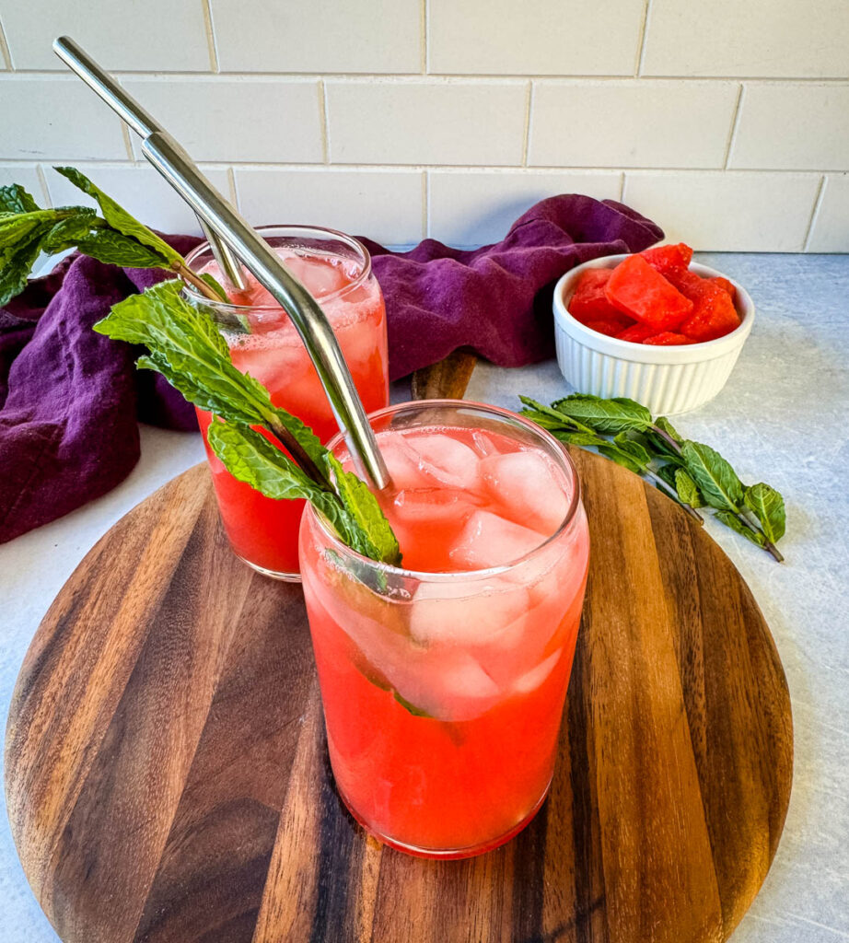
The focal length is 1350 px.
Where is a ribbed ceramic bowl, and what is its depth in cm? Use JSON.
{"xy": [646, 361], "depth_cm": 61.0}
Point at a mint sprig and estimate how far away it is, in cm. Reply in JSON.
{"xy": [244, 410], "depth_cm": 33.9}
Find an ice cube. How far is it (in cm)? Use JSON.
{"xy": [467, 611], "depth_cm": 34.8}
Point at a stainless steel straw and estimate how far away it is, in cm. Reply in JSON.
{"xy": [245, 250], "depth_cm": 34.6}
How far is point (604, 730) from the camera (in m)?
0.442
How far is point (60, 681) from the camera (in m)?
0.459
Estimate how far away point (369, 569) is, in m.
0.348
